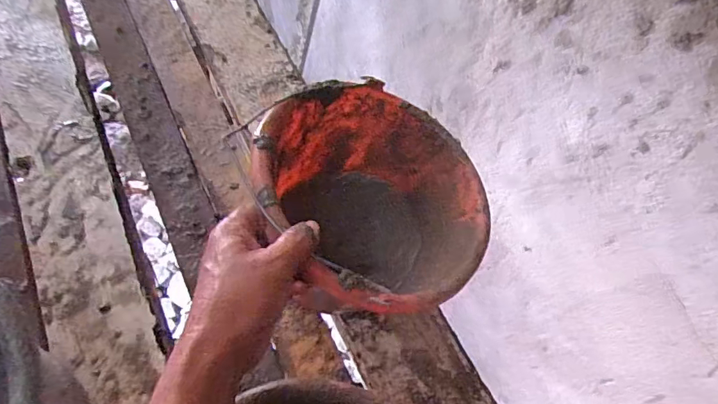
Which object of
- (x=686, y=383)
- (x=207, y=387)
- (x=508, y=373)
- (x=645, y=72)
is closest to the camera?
(x=207, y=387)

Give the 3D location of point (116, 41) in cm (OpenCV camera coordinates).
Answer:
(-39.6, -26.3, 79.3)

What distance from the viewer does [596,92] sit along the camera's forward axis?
0.774 metres

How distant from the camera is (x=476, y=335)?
1.565 meters

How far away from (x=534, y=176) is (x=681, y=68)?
0.406 m

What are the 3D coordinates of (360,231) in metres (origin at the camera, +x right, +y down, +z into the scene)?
(0.002, 0.036, 0.578)

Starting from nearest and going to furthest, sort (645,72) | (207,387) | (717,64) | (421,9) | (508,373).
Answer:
(207,387)
(717,64)
(645,72)
(421,9)
(508,373)

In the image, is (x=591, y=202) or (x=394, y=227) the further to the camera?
(x=591, y=202)

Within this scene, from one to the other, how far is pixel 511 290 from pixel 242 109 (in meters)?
0.869

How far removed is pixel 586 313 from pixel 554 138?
39.5 cm

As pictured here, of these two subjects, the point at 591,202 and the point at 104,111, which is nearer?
the point at 104,111

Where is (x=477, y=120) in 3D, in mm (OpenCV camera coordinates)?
(281, -193, 1146)

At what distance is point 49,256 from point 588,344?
103.3 centimetres

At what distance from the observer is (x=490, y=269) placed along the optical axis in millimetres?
1308

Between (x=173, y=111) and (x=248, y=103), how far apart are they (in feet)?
0.378

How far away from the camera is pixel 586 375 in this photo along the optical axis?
113.2 cm

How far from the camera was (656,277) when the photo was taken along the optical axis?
2.644 feet

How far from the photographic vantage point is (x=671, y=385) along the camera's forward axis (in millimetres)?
894

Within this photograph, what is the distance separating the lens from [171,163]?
691 mm

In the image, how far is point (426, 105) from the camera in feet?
4.297

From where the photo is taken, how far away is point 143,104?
735 mm

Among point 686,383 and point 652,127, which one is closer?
point 652,127

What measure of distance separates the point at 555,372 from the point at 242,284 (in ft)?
3.819
